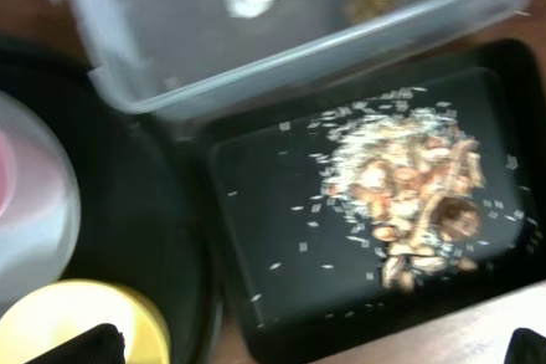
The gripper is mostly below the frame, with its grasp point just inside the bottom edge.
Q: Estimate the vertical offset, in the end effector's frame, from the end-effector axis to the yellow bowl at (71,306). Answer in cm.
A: down 10.7 cm
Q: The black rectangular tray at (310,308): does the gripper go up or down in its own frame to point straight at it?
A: down
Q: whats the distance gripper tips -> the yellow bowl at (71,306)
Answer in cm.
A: 24.5 cm
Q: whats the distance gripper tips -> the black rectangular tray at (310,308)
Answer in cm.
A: 24.1 cm
